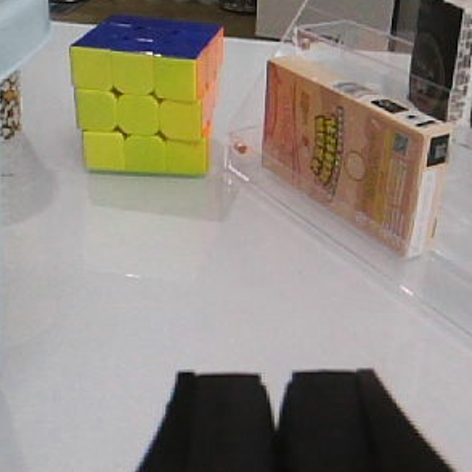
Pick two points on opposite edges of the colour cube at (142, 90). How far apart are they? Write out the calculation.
Real size ~ 11.7 cm
Opposite edges: (135, 172), (149, 18)
Size in pixels = sqrt((149 - 135)**2 + (172 - 18)**2) = 155 px
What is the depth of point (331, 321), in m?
0.432
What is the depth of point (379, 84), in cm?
50.1
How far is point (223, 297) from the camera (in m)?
0.448
